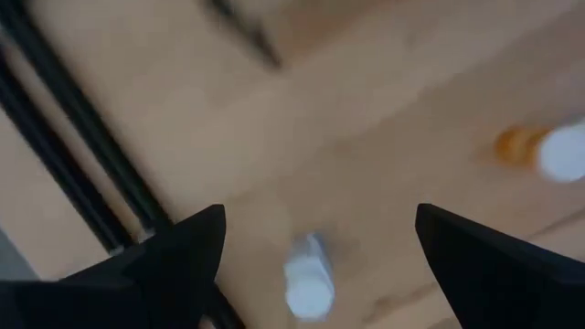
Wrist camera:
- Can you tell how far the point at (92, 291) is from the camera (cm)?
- 5 cm
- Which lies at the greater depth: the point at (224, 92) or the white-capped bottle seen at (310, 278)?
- the point at (224, 92)
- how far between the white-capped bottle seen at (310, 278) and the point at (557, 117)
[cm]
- 29 cm
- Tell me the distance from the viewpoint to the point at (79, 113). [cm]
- 30 cm
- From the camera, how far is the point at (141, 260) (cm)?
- 7 cm
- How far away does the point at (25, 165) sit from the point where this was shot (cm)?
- 31 cm
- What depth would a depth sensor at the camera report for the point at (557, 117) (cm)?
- 29 cm
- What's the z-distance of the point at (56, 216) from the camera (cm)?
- 32 cm
